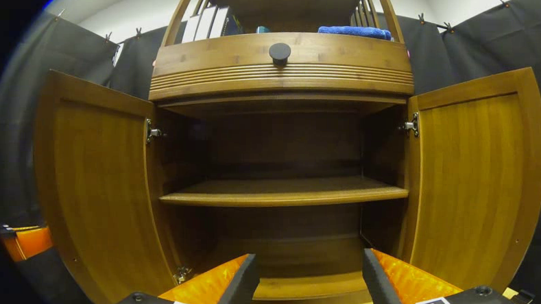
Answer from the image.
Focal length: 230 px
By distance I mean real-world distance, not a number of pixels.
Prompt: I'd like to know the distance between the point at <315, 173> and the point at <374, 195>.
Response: Approx. 37.5 centimeters.

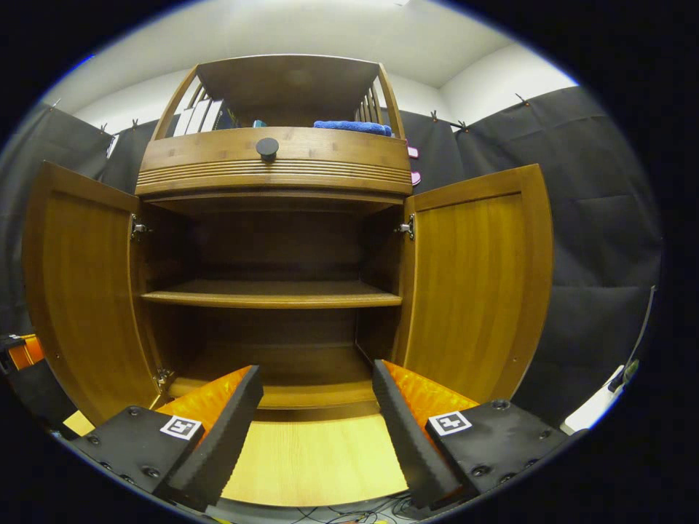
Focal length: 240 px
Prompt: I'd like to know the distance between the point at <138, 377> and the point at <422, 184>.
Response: Approx. 138.4 centimeters.

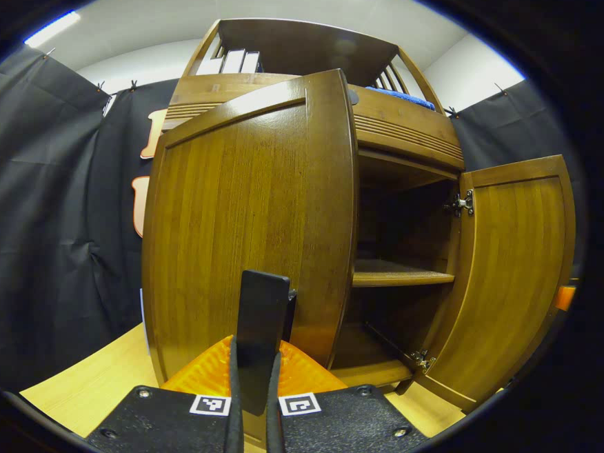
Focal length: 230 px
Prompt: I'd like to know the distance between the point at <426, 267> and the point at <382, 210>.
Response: Approx. 27.5 centimeters.

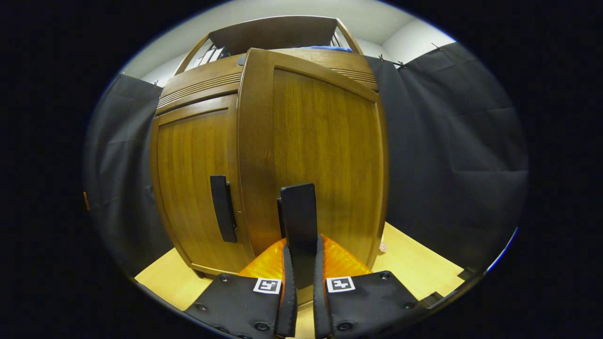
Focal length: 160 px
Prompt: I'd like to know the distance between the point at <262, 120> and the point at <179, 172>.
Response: Approx. 26.6 centimeters.

